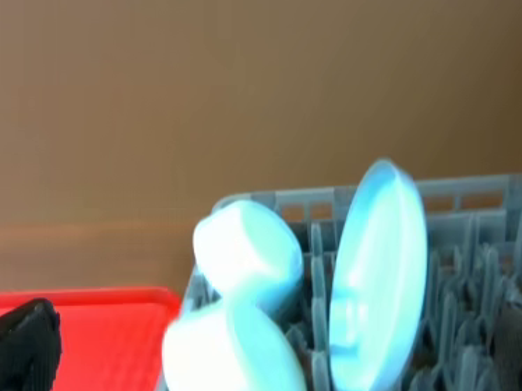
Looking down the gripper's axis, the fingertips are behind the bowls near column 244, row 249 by 26.6 cm.
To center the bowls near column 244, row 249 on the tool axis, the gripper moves 2.9 cm to the left and 17.5 cm down.
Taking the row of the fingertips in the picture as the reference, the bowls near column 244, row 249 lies above it.
